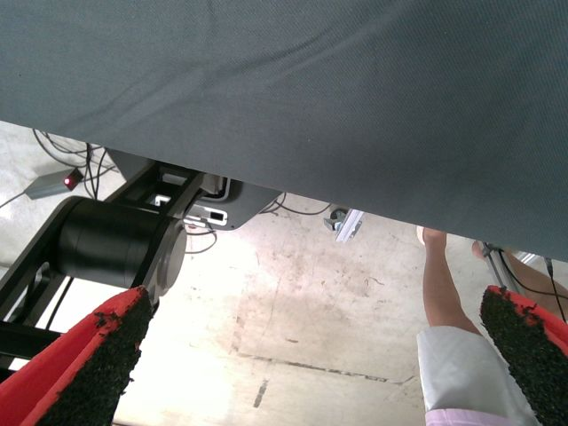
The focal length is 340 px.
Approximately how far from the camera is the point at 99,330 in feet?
0.24

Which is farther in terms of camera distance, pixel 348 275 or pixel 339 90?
pixel 348 275

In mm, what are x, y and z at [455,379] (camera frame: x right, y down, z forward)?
(373, 353, 747)

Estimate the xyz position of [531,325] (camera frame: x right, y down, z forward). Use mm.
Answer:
(56, 24, 78)

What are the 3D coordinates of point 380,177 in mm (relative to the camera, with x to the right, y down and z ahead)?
(55, -24, 202)

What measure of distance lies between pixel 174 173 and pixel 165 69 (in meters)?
0.61

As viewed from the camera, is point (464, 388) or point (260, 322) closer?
point (464, 388)

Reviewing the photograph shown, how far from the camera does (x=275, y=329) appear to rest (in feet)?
6.42

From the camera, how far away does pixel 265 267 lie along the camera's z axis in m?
1.61

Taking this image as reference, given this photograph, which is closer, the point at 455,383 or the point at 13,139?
the point at 455,383

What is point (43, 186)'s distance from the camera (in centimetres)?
131.6

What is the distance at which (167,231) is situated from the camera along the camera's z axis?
1.640 feet

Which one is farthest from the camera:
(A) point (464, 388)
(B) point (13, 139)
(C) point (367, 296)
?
(C) point (367, 296)

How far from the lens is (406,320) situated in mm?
1778

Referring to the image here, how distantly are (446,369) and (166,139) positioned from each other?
0.81 meters

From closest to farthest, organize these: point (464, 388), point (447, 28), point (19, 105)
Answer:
point (447, 28) → point (19, 105) → point (464, 388)

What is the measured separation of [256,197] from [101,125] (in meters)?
0.74

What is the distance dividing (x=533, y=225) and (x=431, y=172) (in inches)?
3.16

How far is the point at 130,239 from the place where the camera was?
0.48 metres

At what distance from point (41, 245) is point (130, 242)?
10.8 cm

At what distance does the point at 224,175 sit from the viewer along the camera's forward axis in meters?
0.21

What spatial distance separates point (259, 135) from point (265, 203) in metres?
0.78

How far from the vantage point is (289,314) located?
1.84m
